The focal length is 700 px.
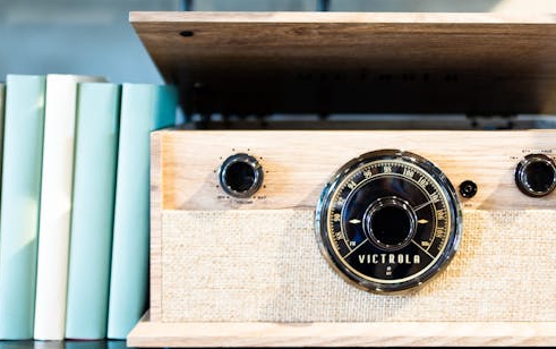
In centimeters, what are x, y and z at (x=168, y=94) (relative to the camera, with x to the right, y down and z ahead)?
(-12, -9, 78)

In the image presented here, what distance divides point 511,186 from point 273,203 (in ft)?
0.76

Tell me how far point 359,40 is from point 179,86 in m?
0.37

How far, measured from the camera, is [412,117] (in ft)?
4.04

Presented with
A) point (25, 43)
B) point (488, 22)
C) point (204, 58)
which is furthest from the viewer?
point (25, 43)

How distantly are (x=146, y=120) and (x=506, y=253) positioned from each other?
0.39 metres

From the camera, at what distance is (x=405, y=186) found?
686 mm

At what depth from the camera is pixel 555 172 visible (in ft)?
2.27

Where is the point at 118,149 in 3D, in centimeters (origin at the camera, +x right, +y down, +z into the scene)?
(-17, -3, 75)

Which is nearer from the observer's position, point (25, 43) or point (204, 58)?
point (204, 58)

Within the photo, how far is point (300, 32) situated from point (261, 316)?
0.93 feet

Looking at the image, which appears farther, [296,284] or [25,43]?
[25,43]

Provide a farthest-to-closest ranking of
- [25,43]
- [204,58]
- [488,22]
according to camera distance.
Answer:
1. [25,43]
2. [204,58]
3. [488,22]

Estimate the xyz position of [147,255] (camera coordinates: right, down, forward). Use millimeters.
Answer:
(-140, 87, 753)

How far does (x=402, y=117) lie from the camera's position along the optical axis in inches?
48.9

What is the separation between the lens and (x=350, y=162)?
0.68 meters

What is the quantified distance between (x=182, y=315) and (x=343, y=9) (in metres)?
0.68

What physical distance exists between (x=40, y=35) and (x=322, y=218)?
0.71 meters

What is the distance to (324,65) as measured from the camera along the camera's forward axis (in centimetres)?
84

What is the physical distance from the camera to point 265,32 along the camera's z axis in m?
0.68

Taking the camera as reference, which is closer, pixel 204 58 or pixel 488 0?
pixel 204 58

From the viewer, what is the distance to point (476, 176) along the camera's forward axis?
0.70 m

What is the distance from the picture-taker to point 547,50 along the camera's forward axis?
0.76 meters
